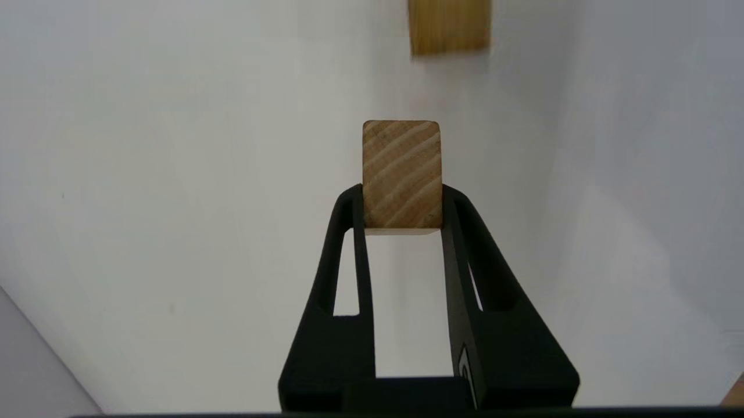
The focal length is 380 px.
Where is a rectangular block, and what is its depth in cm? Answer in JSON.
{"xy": [449, 26], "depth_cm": 13.3}
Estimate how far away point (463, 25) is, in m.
0.134
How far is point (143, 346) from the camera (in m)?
0.347
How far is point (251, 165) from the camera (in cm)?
22.7
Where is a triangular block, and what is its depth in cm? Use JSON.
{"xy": [401, 169], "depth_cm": 12.0}
